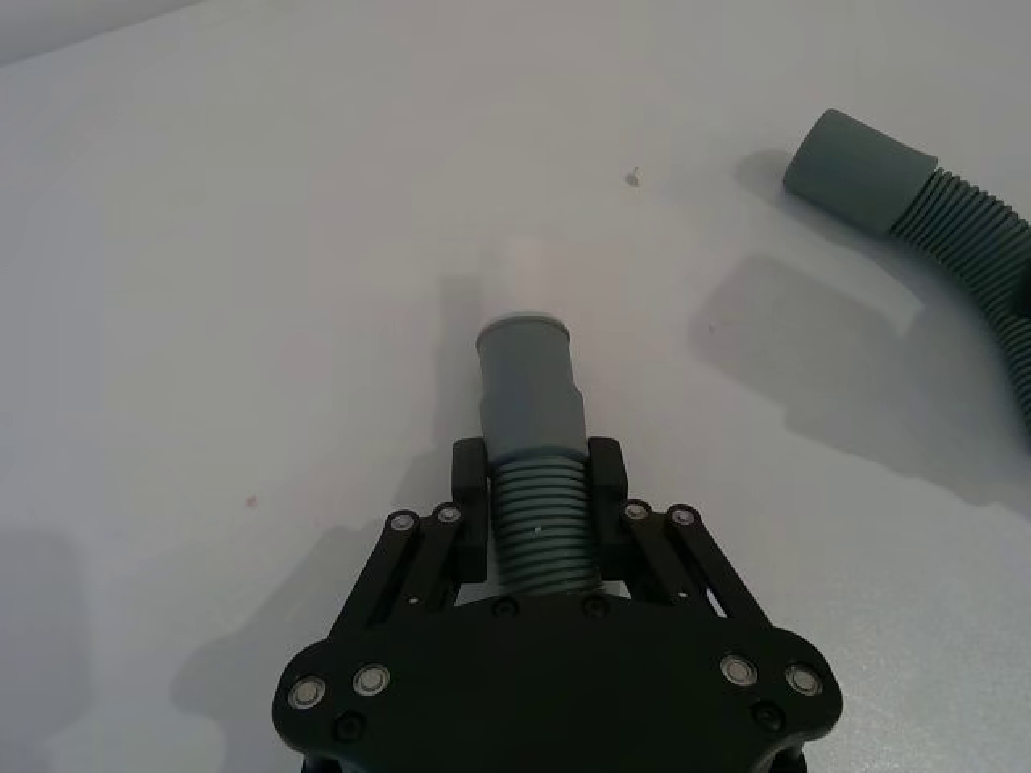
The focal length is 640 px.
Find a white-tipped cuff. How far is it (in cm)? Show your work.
Position in the image: (532, 387)
Opposite edges: (482, 391), (573, 381)
Size in the image = √((573 - 482)² + (391 - 381)²) = 92 px
Actual size ≈ 2.4 cm
Distance from the camera = focal length · actual size / size in the image = 640 · 2.4 / 92 = 16.7 cm
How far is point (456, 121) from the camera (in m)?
0.240
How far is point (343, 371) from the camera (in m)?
0.191
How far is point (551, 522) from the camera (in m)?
0.148
